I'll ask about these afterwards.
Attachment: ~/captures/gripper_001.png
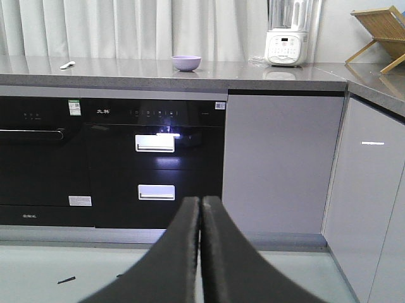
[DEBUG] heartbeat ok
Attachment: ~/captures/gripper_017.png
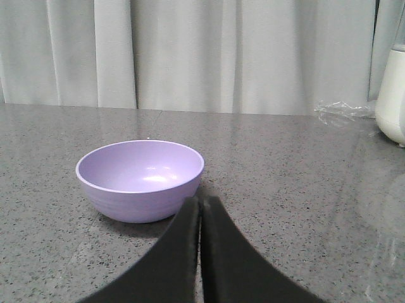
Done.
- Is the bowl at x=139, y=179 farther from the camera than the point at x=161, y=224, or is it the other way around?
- the bowl at x=139, y=179
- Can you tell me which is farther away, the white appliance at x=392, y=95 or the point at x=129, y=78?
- the point at x=129, y=78
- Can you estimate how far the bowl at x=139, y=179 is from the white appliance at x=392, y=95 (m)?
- 0.46 metres
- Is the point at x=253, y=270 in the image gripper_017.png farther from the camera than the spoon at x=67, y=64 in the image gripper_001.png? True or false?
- false
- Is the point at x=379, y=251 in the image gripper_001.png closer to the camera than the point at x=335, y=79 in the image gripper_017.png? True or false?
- false
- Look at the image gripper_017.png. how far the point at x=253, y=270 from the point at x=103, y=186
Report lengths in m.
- 0.31 metres
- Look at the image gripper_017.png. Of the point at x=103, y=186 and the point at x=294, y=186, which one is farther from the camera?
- the point at x=294, y=186
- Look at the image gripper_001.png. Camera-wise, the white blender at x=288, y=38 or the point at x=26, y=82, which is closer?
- the point at x=26, y=82
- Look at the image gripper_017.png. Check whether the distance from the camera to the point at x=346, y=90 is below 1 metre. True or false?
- true
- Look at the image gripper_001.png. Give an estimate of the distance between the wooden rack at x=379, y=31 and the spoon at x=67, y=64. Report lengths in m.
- 1.47 metres
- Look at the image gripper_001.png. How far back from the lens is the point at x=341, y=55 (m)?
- 1.76 metres
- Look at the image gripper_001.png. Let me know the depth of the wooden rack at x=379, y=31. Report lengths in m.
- 1.52 metres
